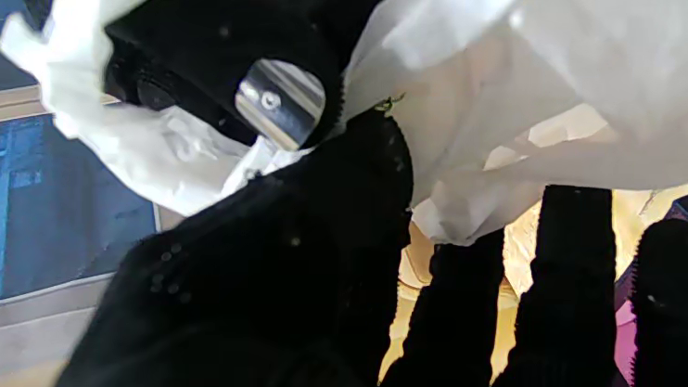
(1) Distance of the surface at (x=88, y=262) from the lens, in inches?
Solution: approx. 19.9 in
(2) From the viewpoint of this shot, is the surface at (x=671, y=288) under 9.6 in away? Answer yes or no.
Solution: yes
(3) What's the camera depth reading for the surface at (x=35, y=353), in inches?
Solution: approx. 17.8 in
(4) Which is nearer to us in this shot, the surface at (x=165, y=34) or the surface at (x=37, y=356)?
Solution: the surface at (x=165, y=34)
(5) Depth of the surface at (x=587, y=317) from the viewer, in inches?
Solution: approx. 4.4 in
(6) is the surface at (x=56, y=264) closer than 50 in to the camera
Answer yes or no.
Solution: yes
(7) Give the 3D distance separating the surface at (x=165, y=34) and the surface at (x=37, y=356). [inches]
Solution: approx. 17.5 in
